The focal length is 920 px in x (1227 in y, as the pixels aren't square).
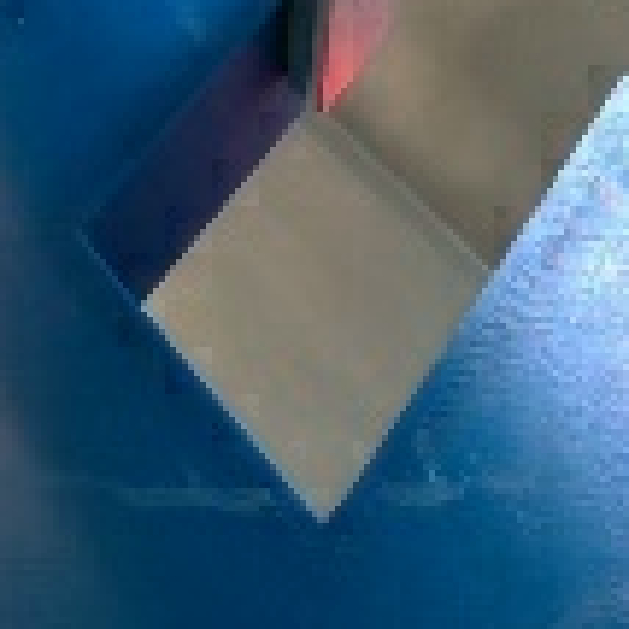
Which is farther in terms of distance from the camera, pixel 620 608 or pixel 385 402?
pixel 385 402

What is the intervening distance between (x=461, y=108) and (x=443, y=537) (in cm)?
44.3

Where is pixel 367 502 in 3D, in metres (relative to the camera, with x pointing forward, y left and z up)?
(0.148, -0.008, -0.021)

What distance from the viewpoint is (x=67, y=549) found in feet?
0.458

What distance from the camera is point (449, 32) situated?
0.566 metres

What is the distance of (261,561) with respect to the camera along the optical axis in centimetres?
14.3

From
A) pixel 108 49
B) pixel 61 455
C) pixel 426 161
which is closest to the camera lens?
pixel 61 455

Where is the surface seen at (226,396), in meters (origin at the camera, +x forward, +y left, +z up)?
(0.312, 0.030, -0.020)

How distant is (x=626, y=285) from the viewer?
0.543 ft

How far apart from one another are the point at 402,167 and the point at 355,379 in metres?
0.235

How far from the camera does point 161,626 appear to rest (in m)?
0.138

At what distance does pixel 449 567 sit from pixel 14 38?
0.352 feet

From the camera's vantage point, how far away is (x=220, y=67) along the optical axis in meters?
0.176

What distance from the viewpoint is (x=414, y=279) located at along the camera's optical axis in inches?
19.01

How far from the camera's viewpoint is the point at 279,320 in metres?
0.369

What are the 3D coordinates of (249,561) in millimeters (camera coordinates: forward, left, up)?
(143, 10, -28)

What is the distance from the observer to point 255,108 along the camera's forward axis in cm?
19.2

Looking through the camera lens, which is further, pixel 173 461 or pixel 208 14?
pixel 208 14

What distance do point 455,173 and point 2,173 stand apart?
17.28 inches

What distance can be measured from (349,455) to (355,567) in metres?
0.186

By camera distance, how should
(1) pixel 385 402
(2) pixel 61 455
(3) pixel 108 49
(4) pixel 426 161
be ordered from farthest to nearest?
(4) pixel 426 161 → (1) pixel 385 402 → (3) pixel 108 49 → (2) pixel 61 455

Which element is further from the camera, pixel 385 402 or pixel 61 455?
pixel 385 402

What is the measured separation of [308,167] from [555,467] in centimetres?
37.0
